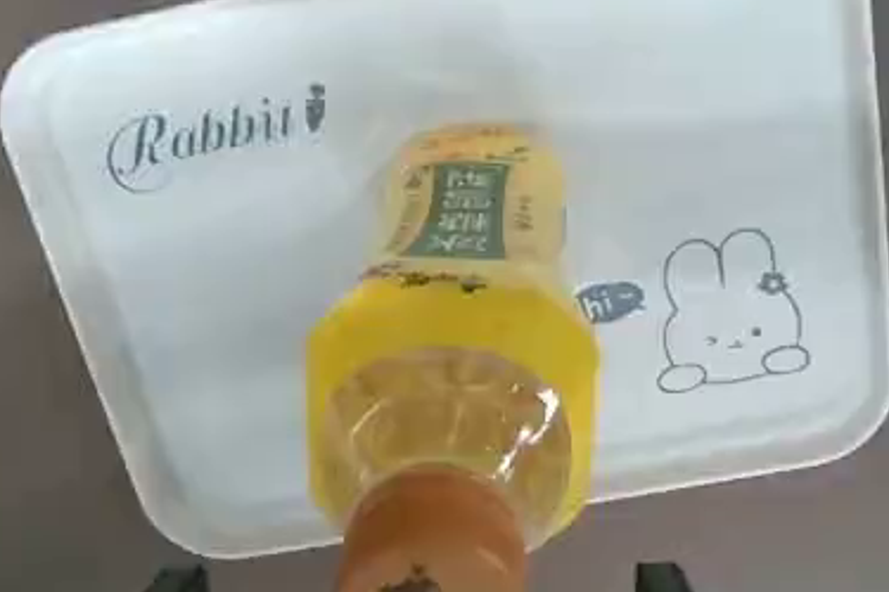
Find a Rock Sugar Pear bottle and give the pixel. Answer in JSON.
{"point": [458, 323]}
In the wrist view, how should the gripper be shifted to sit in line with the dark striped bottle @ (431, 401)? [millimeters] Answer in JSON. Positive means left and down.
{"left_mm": null, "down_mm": null}
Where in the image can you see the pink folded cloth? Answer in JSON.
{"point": null}
